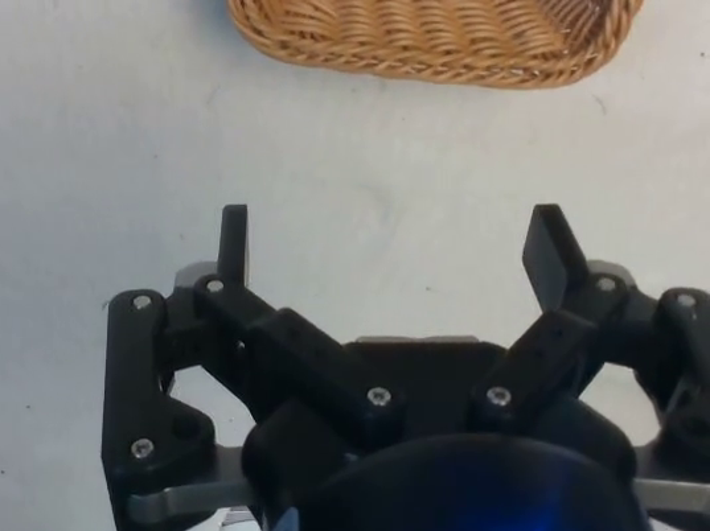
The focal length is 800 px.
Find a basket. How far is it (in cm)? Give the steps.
Pixel: (485, 42)
Endpoints: (251, 44), (620, 44)
Span in the image = 620 - 251 = 369 px
Physical span ~ 17.7 cm
Depth = focal length * physical span / span in the image = 800 * 17.7 / 369 = 38.4 cm
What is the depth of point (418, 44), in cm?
39.7
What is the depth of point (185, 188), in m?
0.51
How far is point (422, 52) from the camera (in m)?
0.39
